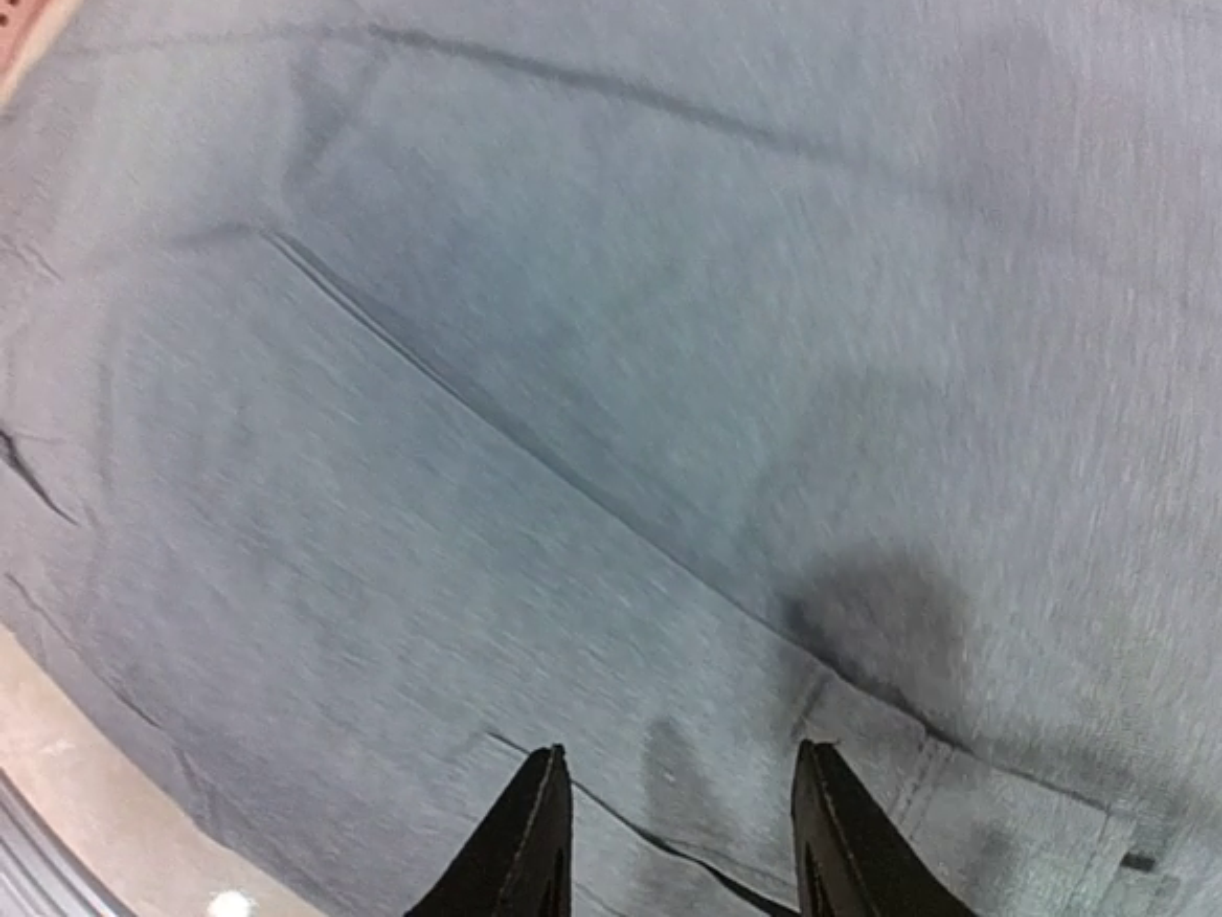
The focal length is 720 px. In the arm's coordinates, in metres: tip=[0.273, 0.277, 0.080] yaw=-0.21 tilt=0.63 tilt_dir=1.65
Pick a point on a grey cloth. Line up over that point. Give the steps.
Grey cloth: at (662, 342)
Where the gripper would land: (733, 693)
Offset right in the image: about -0.014 m
Offset up in the image: about 0.081 m
Image right, in the arm's axes = (cos(yaw), sin(yaw)) = (cos(-0.21), sin(-0.21)) = (0.978, -0.208)
Image up, in the arm's axes = (-sin(yaw), cos(yaw)) = (0.208, 0.978)
Move = offset right * image right + offset up * image up = -0.014 * (0.978, -0.208) + 0.081 * (0.208, 0.978) = (0.003, 0.082) m
Target = tip + move = (0.273, 0.277) + (0.003, 0.082) = (0.276, 0.359) m
Length of the move = sqrt(0.003^2 + 0.082^2) = 0.082 m
Lined up to begin with (within 0.02 m)? 0.082 >= 0.02, so no
